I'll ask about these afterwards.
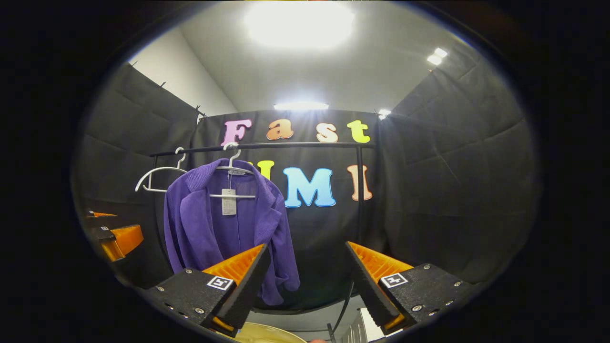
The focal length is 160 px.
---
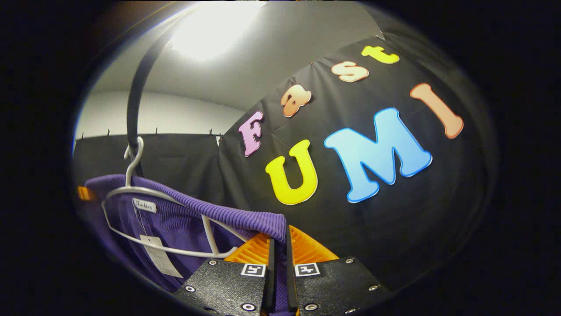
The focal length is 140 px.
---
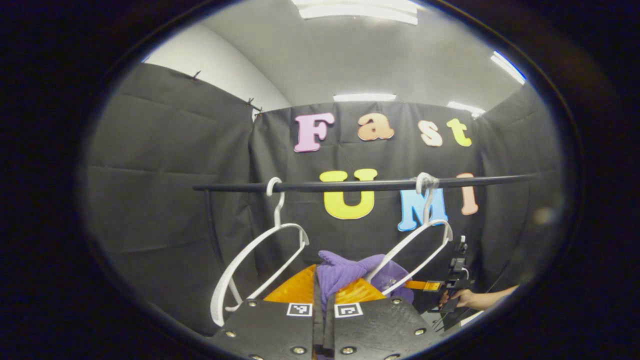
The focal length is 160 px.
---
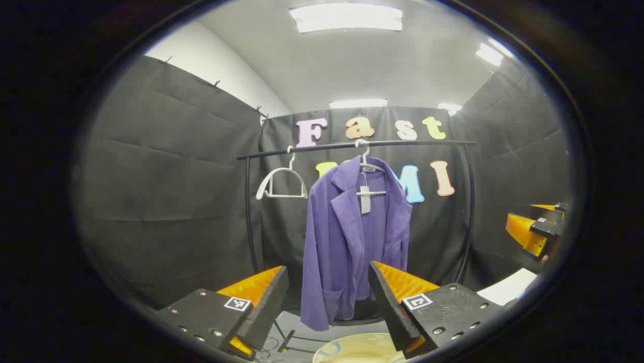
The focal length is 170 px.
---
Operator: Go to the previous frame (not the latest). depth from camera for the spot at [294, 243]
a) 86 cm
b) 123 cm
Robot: a
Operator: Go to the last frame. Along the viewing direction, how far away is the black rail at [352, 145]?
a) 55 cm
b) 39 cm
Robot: a
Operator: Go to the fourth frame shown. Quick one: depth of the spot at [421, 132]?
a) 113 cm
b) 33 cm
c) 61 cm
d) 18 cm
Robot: a
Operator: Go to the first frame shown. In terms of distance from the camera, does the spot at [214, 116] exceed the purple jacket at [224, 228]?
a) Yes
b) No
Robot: a
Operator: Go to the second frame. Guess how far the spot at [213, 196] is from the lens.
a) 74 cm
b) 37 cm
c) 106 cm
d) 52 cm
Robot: c
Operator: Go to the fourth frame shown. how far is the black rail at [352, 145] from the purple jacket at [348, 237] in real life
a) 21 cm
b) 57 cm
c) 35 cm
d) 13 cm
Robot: c
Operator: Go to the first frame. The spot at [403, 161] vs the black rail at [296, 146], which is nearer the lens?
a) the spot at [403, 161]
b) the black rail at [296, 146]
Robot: b
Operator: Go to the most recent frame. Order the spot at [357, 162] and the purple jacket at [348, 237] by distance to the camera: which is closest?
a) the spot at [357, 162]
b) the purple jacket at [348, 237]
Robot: b
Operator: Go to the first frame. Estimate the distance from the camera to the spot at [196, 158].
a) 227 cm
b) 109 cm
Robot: b
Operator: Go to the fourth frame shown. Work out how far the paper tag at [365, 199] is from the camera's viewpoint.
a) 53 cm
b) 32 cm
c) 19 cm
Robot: a
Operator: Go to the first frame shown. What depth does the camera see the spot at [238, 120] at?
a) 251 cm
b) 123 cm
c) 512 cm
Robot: b
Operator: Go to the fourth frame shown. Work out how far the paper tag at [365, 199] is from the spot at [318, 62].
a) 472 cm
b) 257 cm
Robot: b
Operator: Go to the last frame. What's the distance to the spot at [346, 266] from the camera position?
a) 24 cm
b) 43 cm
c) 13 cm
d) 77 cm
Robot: b
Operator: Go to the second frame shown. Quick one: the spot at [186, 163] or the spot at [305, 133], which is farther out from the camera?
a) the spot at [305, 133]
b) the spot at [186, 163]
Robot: b
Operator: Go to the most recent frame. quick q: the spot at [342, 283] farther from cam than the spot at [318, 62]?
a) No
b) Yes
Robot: a
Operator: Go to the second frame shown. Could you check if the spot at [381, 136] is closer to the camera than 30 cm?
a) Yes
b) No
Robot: b
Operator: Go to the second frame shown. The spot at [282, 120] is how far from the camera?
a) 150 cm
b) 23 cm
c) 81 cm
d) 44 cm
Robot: c
